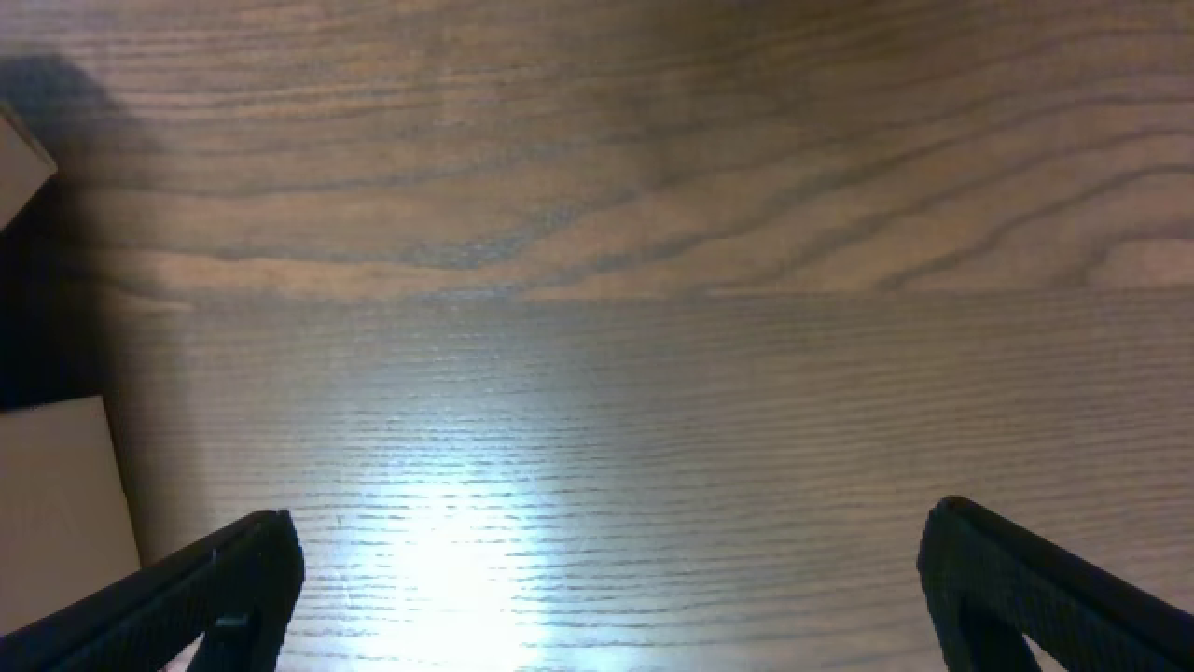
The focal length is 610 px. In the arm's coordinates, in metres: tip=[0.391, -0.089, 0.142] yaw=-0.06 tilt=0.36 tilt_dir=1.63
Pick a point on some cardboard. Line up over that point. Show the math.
Cardboard: pixel (68, 547)
Going straight down, the gripper lands at: (610, 391)
Gap right in the picture ≈ -0.208 m
Gap up in the picture ≈ -0.059 m
Picture right, in the arm's axes = (cos(yaw), sin(yaw)) = (cos(-0.06), sin(-0.06)) = (0.998, -0.060)
Picture up, in the arm's axes = (-sin(yaw), cos(yaw)) = (0.060, 0.998)
Move = gap right × picture right + gap up × picture up = -0.208 × (0.998, -0.060) + (-0.059) × (0.060, 0.998) = (-0.211, -0.046) m
Target = tip + move = (0.391, -0.089) + (-0.211, -0.046) = (0.180, -0.135) m
Distance to move = √((-0.211)² + (-0.046)²) = 0.216 m
Already lined up (within 0.02 m)? 0.216 ≥ 0.02, so no
